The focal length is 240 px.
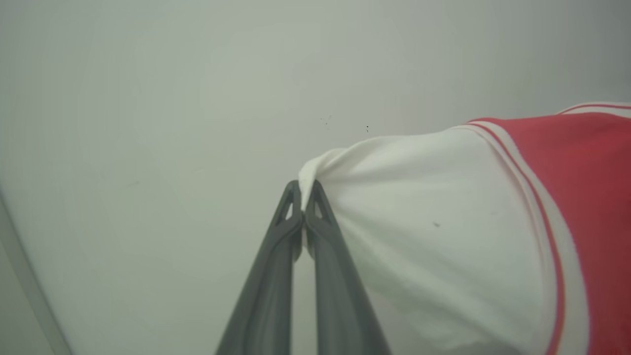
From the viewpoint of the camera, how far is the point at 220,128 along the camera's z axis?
0.456 metres

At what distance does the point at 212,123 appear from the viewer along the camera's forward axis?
1.479 ft
